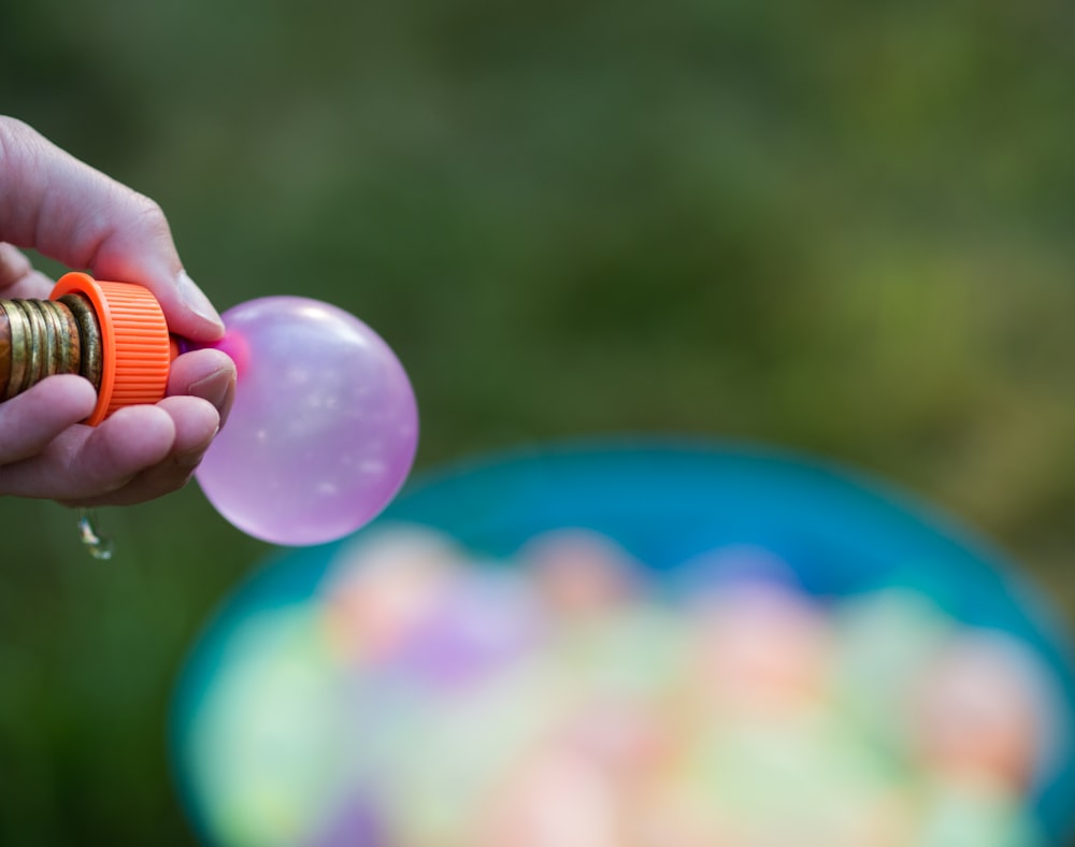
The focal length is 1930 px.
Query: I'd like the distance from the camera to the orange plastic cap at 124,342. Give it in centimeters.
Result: approximately 47.4 cm
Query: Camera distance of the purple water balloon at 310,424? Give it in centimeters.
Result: approximately 51.2 cm
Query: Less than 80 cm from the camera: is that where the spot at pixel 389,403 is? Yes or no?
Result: yes
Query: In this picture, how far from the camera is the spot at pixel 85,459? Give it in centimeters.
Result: approximately 48.6 cm
